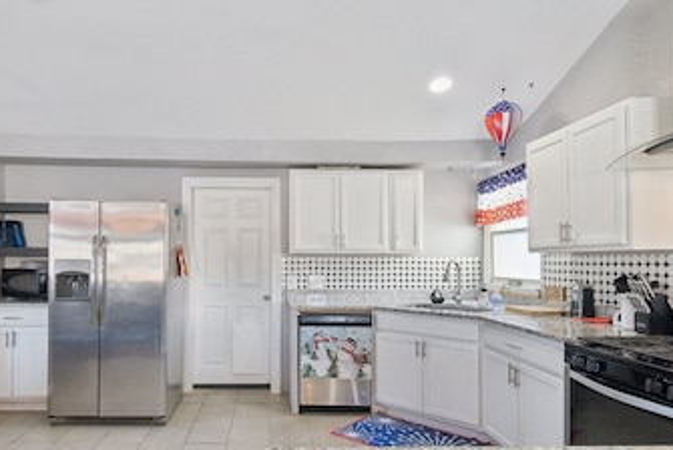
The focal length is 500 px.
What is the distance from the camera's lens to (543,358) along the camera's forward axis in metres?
2.61

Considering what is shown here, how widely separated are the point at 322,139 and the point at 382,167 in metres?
0.59

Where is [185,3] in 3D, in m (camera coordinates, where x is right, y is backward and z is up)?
(-0.90, -2.98, 1.28)

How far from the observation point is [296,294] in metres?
4.32

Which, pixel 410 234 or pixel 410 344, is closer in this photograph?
pixel 410 344

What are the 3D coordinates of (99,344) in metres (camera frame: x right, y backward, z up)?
(-1.80, -3.55, -0.90)

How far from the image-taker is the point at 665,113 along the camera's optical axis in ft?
8.82

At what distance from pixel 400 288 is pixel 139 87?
275cm

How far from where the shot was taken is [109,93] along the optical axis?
3636 millimetres

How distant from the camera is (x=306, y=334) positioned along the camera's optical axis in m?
3.94

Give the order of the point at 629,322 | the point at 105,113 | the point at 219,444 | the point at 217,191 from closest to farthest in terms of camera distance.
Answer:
the point at 629,322 → the point at 219,444 → the point at 105,113 → the point at 217,191

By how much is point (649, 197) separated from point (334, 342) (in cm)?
226

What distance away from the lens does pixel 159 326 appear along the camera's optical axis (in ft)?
11.9

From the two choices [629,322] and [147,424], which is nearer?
[629,322]

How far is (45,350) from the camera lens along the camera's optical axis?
3.67 metres

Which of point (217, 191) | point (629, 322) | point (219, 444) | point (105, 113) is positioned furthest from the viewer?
point (217, 191)

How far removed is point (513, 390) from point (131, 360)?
2609mm

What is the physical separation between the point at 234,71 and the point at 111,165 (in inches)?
64.7

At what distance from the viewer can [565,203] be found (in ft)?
10.1

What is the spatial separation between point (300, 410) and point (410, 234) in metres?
1.72

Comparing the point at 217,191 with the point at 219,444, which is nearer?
the point at 219,444

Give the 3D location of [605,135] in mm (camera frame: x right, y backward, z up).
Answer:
(1356, -2819, 440)

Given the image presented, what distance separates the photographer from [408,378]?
3.65m
